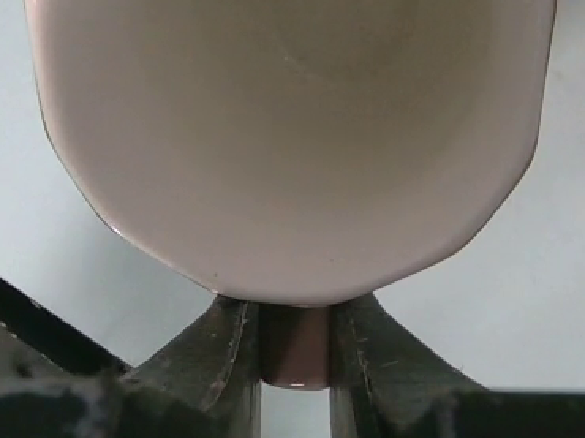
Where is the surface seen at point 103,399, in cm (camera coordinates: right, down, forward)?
(-1.0, 1.0, 3.4)

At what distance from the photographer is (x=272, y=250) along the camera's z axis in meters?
0.11

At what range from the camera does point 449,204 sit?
0.10 meters

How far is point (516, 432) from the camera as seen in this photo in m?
0.03

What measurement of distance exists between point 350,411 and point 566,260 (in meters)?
0.18

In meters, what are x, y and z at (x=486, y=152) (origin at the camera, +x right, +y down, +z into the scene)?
(0.029, -0.010, 0.093)

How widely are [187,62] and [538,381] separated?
216mm

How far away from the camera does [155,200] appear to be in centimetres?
10.6

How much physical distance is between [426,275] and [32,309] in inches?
7.13

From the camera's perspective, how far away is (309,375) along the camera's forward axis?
0.387 feet

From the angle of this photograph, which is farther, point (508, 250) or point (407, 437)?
point (508, 250)

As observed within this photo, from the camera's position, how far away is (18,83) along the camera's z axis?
23.1 cm

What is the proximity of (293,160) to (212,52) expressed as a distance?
0.077 ft

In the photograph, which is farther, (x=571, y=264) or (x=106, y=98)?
(x=571, y=264)

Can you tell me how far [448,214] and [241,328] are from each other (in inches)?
1.47

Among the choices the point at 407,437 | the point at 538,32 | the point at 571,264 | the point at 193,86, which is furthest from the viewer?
the point at 571,264

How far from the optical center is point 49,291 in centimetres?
28.1

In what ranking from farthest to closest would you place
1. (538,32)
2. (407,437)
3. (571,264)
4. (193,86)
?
(571,264) → (193,86) → (538,32) → (407,437)

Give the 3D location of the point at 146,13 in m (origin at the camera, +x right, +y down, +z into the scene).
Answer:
(-0.024, -0.034, 0.100)

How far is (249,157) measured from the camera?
0.351ft

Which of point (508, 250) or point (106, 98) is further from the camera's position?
point (508, 250)

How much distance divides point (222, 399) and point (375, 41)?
65 mm

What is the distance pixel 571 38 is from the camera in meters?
0.19
